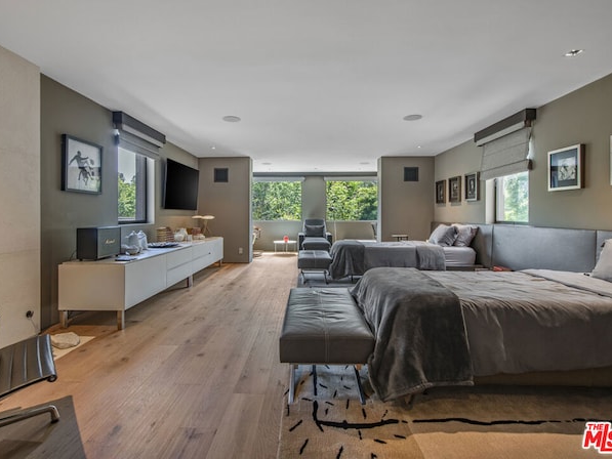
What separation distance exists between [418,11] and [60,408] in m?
3.24

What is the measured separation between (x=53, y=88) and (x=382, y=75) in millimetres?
3210

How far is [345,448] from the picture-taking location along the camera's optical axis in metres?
1.48

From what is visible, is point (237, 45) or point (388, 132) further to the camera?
point (388, 132)

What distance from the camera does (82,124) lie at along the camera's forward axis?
351 cm

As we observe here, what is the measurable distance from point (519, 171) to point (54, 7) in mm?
4858

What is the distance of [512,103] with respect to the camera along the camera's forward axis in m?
3.71

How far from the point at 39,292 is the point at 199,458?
251 cm

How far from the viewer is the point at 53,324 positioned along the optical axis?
3118mm

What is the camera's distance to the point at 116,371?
7.26 ft

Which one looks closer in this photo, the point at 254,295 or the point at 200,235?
the point at 254,295

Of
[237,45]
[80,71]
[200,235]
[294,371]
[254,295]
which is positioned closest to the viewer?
[294,371]

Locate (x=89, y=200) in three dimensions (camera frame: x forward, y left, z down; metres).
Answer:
(3.62, 2.48, -0.34)

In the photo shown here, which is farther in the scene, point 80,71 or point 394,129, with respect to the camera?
point 394,129

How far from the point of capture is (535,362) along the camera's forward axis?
1.81m

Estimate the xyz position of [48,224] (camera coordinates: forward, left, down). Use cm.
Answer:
(305, 249, -4)

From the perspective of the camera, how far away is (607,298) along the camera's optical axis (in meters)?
1.93

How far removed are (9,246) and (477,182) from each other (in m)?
5.91

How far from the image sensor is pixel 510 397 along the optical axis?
1.88m

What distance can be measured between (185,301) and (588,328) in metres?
3.88

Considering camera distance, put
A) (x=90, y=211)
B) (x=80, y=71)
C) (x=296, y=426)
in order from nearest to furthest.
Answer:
(x=296, y=426)
(x=80, y=71)
(x=90, y=211)

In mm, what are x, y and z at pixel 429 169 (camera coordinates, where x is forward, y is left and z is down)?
(6886, -2696, -1313)

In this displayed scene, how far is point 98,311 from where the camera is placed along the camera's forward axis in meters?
3.62
